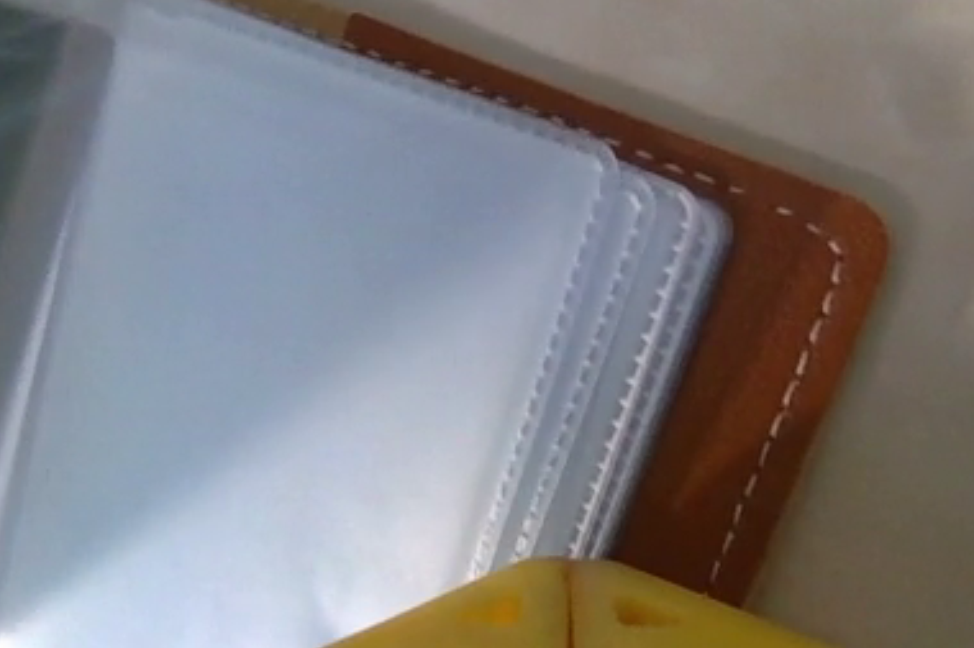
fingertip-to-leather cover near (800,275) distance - 38 mm
